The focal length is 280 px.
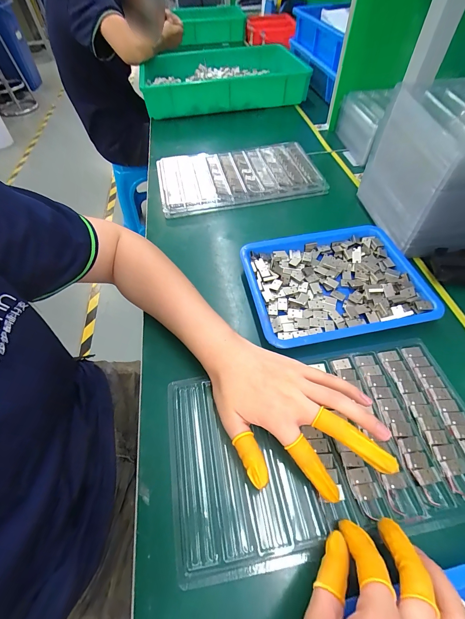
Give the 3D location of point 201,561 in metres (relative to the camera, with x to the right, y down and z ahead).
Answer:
(-0.024, 0.198, 0.222)

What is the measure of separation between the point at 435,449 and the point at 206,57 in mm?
1094

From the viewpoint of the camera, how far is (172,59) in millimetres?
839

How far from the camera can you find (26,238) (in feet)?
0.823

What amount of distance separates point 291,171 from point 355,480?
1.639ft

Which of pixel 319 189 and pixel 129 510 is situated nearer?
pixel 129 510

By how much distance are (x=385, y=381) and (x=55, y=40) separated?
1.401 meters

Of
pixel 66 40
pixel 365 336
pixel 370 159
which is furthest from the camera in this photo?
pixel 66 40

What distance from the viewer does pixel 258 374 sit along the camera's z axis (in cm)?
26.4

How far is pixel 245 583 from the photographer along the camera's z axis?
0.216m

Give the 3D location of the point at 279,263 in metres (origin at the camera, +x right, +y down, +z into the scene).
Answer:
(0.067, -0.066, 0.403)

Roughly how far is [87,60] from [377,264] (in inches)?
43.68

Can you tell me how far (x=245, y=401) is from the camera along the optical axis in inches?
10.01

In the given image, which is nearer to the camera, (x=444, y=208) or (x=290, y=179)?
(x=444, y=208)

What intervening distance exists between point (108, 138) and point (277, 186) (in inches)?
35.46

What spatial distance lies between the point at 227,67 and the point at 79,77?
1.655 feet

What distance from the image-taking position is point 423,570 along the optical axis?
0.177m

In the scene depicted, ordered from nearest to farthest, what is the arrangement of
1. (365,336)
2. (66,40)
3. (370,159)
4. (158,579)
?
1. (158,579)
2. (365,336)
3. (370,159)
4. (66,40)

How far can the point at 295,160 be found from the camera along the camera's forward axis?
56.0 centimetres

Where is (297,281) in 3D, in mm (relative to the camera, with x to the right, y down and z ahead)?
(88, -38, 379)

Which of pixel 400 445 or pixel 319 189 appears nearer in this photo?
pixel 400 445

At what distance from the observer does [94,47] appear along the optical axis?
2.852 ft

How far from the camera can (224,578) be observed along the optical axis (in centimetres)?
21.8
